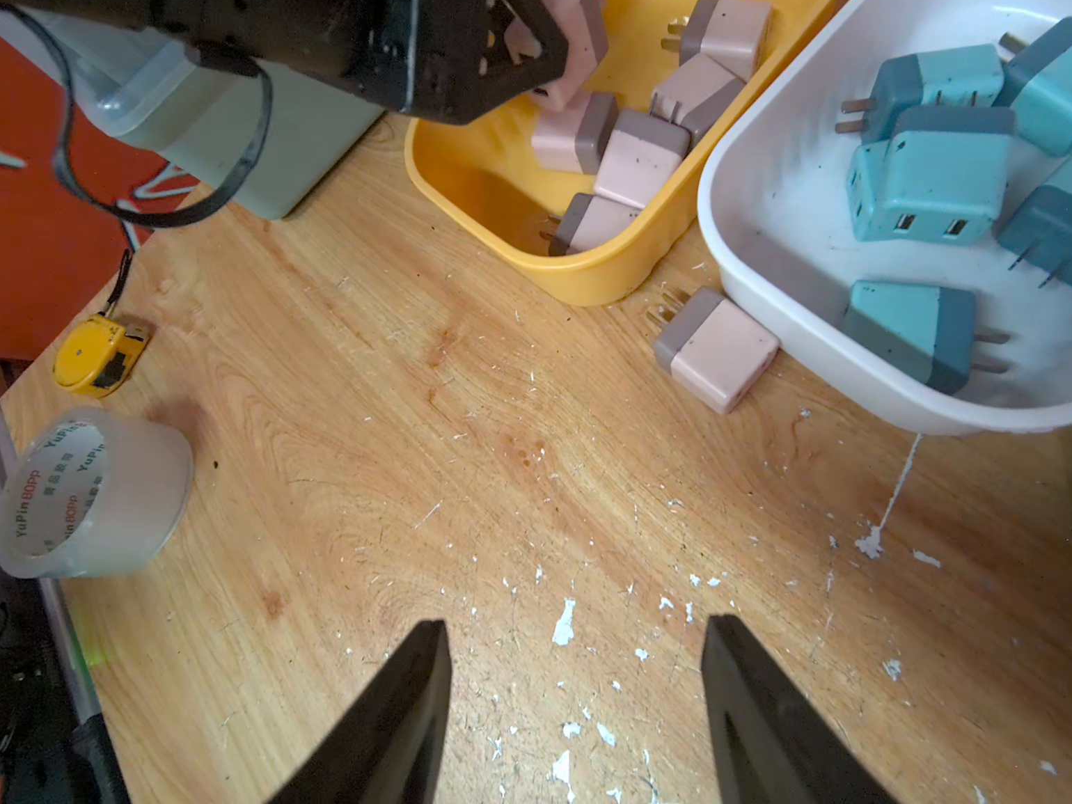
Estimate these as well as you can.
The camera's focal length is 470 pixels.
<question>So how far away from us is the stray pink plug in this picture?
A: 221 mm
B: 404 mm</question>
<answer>A</answer>
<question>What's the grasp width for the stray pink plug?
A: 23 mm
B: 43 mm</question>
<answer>B</answer>
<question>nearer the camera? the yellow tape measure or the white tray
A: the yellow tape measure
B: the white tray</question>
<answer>B</answer>
